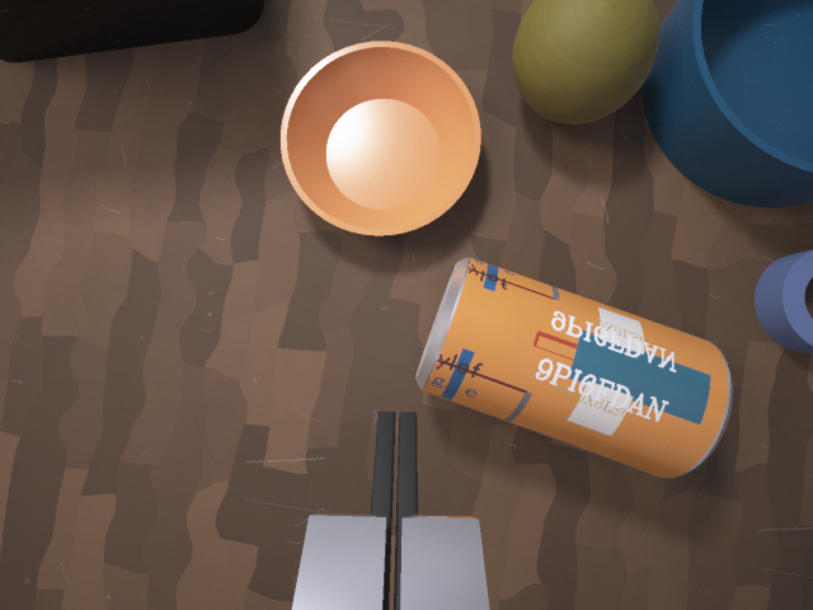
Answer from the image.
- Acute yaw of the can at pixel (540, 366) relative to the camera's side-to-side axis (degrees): 20 deg
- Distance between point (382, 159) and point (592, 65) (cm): 11 centimeters
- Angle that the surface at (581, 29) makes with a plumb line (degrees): 65 deg
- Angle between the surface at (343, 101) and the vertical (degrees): 41 deg
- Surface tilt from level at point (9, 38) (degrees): 90 deg
